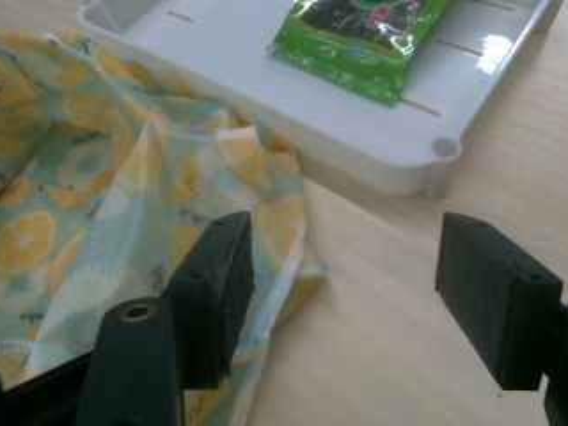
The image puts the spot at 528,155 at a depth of 8.8 inches.
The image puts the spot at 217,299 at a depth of 2.9 inches.
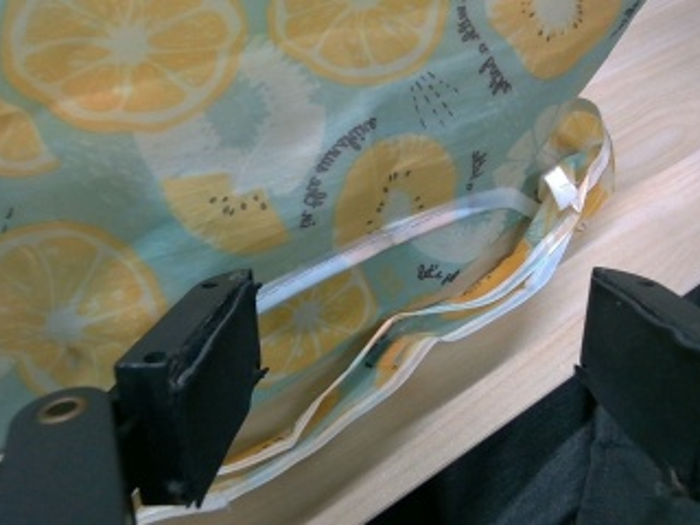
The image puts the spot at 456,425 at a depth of 6.5 inches.
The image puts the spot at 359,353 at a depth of 6.9 inches.
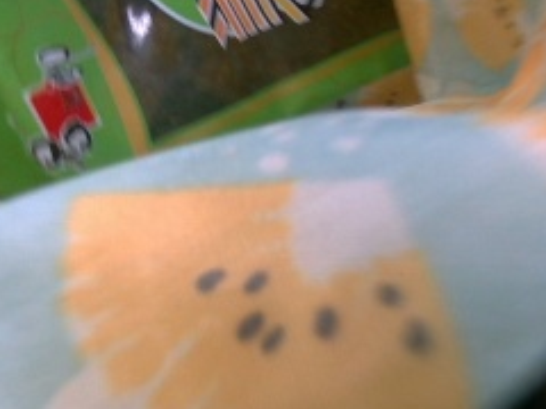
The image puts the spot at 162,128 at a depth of 5.5 inches.
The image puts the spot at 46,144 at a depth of 5.2 inches.
